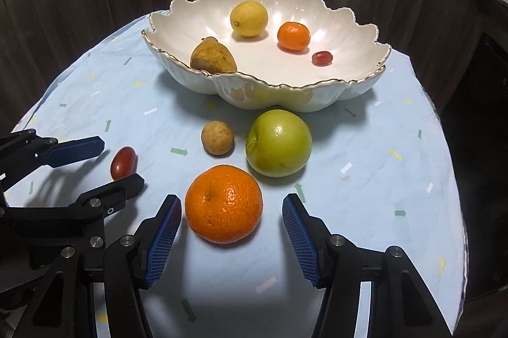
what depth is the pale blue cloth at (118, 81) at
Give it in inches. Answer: Depth: 9.5 in.
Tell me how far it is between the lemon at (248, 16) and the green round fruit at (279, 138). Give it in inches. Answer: Around 8.0 in, point to point.
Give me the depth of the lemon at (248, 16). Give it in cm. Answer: Looks like 25.3 cm.
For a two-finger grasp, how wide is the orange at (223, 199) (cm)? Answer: roughly 4.4 cm
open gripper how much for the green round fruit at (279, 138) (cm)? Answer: About 4.5 cm across.
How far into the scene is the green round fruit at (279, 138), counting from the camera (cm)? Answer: 13.2 cm from the camera.
